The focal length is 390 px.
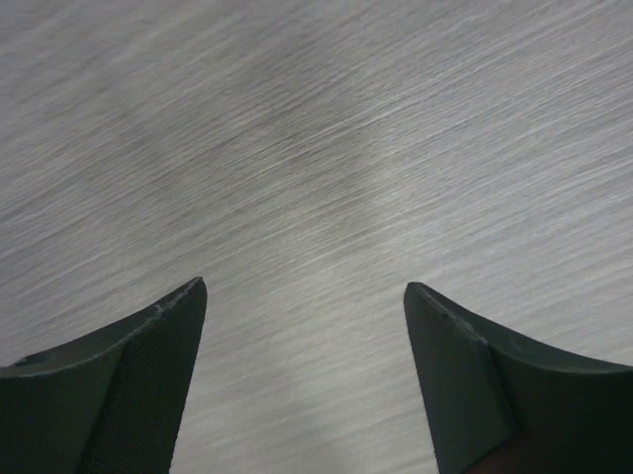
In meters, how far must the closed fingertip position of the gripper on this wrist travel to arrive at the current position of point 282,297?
0.13

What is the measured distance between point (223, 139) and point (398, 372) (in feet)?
0.68

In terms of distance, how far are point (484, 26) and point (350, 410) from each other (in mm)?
276

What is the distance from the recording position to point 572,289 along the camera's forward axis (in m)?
0.26

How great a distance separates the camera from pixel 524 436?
2.70 inches

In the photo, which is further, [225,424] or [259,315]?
[225,424]

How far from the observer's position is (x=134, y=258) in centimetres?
27.1

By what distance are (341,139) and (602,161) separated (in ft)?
0.53

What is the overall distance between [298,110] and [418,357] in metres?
0.17

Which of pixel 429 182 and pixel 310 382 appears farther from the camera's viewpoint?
pixel 310 382

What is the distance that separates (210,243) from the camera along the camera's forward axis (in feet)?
0.87

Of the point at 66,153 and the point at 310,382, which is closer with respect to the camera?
the point at 66,153

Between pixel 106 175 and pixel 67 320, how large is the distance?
0.390ft

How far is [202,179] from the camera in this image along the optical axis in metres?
0.25

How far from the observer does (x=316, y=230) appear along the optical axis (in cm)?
25.9

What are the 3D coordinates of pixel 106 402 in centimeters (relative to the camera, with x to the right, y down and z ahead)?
(-4.1, 3.2, 7.5)

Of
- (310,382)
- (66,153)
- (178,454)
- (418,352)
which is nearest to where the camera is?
(418,352)

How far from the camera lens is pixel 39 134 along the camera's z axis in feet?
0.82

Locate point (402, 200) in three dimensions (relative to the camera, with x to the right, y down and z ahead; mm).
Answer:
(55, -25, 251)

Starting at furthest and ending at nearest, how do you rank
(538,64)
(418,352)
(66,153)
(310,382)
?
(310,382) > (66,153) > (538,64) > (418,352)

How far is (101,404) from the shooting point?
0.07m

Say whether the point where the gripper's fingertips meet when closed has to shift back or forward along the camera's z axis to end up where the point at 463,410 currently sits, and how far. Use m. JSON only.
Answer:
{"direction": "back", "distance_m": 0.055}

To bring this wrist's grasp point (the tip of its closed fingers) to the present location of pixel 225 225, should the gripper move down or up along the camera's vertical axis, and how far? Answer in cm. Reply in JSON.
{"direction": "up", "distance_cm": 2.7}

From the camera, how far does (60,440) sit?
6.2 cm

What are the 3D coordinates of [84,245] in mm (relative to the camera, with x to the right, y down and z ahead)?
(-163, 4, 270)

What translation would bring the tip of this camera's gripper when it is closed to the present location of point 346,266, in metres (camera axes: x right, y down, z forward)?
(0.023, 0.000, 0.116)

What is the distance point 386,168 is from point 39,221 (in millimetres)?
240
